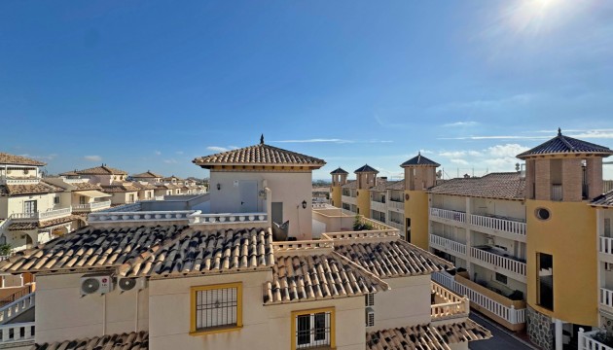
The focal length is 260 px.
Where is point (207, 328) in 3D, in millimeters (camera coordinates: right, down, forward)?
(-3565, 5533, 9406)

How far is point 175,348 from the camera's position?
9.02 m

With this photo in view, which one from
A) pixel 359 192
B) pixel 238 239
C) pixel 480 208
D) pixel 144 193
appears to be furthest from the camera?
pixel 144 193

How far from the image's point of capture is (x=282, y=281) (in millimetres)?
10000

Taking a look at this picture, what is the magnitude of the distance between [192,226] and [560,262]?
71.8 feet

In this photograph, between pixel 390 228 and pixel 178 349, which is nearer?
pixel 178 349

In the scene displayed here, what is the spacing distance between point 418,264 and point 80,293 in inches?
573

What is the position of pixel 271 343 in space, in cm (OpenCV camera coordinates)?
(-129, 632, 975)

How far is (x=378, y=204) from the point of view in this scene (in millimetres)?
42625

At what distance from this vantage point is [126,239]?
406 inches

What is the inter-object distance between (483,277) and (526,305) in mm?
5559

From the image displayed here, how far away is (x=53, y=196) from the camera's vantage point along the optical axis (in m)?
36.6

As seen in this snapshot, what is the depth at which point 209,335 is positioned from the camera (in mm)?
9266

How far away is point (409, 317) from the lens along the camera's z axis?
42.4ft

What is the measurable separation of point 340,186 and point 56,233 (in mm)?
46186

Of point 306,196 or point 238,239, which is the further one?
point 306,196

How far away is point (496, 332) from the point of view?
19.1 m

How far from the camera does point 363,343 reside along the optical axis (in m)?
10.5

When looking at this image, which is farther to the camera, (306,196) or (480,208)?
(480,208)

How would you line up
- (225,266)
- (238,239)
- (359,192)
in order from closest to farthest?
(225,266) < (238,239) < (359,192)

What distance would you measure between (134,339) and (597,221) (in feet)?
81.4

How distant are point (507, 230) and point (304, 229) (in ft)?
57.7

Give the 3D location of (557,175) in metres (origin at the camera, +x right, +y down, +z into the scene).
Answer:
(16.66, 0.03, 17.33)
